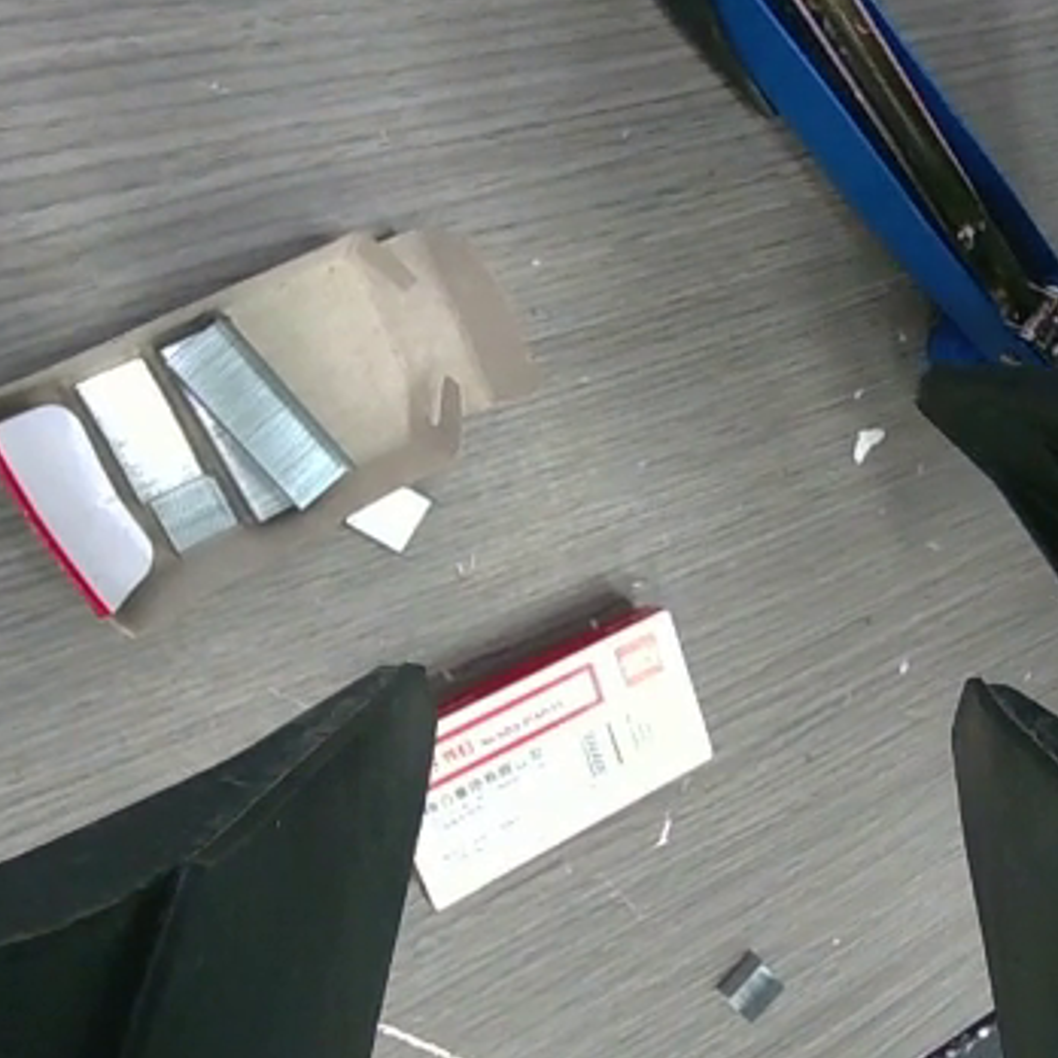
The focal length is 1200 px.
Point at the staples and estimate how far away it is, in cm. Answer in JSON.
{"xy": [256, 414], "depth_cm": 20.8}
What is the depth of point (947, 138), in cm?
25.5
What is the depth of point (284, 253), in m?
0.212
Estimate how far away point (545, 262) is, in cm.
23.9
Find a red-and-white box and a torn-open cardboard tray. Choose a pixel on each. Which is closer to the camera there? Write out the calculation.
Red-and-white box: pixel (560, 752), depth ~ 24.5 cm
Torn-open cardboard tray: pixel (357, 326), depth ~ 20.7 cm
Comparison: 20.7 < 24.5
Closer to the camera: torn-open cardboard tray
